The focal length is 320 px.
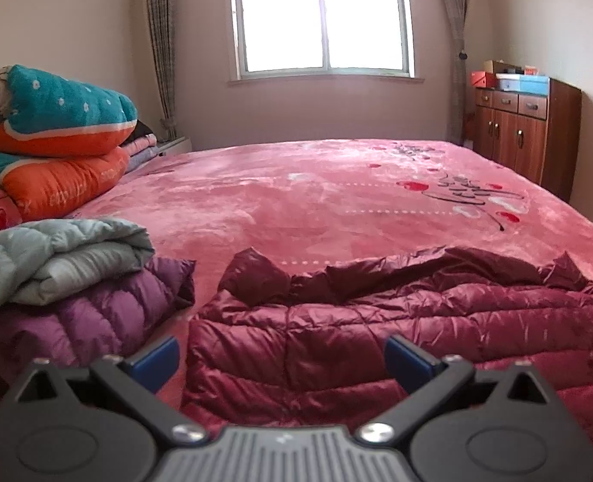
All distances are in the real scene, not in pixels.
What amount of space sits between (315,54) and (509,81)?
4.502 ft

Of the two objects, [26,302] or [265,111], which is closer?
[26,302]

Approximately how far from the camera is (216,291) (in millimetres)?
429

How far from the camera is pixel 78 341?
0.22 meters

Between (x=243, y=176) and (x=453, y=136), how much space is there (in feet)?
6.50

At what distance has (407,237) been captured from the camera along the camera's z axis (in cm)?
51.8

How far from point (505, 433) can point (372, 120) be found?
2.44 meters

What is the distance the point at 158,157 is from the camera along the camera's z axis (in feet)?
5.00

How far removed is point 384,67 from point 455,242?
2128 mm

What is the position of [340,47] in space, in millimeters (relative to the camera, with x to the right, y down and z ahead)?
(336, -1441, 2071)

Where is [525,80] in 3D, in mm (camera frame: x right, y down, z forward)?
(1301, -939, 1321)

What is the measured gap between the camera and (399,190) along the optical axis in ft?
2.35

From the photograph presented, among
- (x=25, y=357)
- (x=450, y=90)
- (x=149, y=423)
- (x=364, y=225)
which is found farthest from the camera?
(x=450, y=90)

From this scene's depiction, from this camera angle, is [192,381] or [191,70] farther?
[191,70]

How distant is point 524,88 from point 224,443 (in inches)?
81.20

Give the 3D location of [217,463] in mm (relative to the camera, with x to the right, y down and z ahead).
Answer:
(-14, 41, 48)

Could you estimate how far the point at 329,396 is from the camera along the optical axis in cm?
21.1

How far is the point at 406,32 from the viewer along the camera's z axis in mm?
1947

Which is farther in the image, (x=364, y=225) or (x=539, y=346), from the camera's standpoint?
(x=364, y=225)

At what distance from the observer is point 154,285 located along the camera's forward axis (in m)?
0.35

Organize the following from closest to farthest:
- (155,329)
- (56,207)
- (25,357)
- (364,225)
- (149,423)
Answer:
(149,423) < (25,357) < (155,329) < (364,225) < (56,207)

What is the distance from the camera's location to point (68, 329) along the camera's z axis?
0.745 ft

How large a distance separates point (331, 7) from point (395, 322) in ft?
8.14
